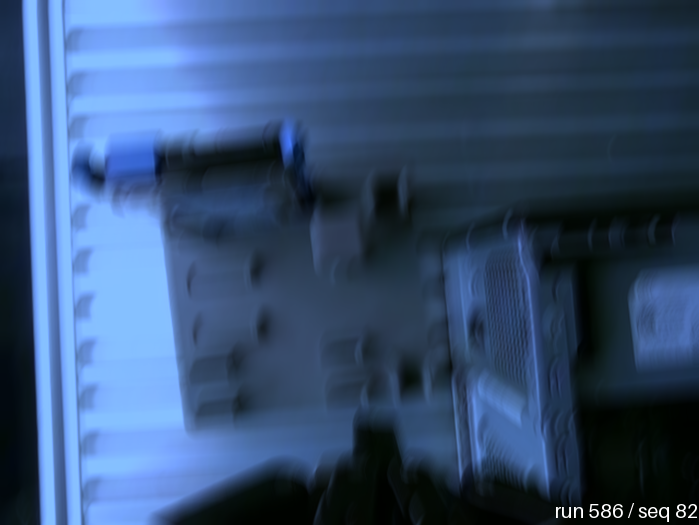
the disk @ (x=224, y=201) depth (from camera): 27.5 cm
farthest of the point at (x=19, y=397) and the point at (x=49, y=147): the point at (x=19, y=397)
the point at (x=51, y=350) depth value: 37.3 cm
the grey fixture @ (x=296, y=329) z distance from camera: 37.2 cm
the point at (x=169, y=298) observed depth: 37.6 cm
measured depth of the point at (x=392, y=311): 37.6 cm
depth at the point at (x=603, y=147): 38.9 cm
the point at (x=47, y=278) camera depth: 37.4 cm
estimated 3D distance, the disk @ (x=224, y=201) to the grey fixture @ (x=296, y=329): 14.0 cm
